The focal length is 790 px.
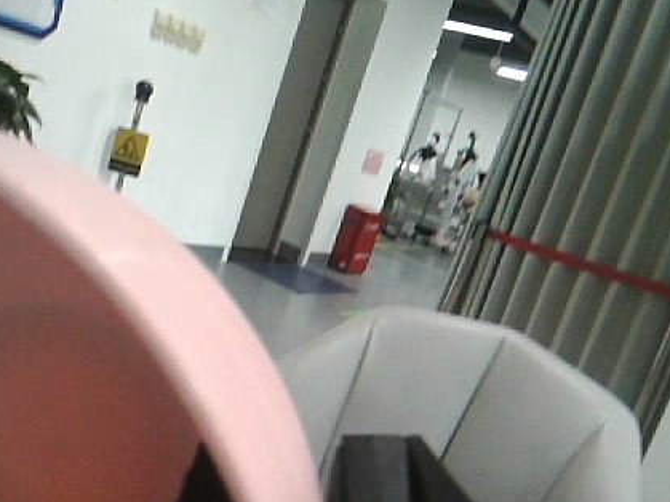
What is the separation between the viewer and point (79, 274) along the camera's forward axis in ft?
0.442

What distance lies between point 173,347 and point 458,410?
0.923m

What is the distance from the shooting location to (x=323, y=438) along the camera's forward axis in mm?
962

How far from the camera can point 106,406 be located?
150 mm

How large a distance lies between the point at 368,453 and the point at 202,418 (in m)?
0.037

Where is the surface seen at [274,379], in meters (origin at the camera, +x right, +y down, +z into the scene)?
(-0.008, 0.018, 0.106)

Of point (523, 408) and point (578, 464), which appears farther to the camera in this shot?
point (523, 408)

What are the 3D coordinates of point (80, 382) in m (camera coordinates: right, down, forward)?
(-0.049, 0.026, 0.150)

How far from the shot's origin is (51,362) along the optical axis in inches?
5.87

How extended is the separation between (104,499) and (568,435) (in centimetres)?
80.8

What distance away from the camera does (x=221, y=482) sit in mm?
100

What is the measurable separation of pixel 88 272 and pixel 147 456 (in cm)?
7.4

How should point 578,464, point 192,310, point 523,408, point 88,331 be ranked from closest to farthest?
point 192,310, point 88,331, point 578,464, point 523,408

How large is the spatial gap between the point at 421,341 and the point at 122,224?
0.908 m

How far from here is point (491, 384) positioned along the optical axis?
0.967m

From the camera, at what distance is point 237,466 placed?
0.275 feet

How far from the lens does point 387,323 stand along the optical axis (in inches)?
39.28

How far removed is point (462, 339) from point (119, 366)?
87.1 centimetres

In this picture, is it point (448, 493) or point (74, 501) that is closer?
point (448, 493)

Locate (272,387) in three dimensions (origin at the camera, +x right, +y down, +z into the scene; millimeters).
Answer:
(-8, 18, 104)

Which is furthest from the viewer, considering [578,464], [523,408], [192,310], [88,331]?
[523,408]

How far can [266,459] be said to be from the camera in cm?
9.1
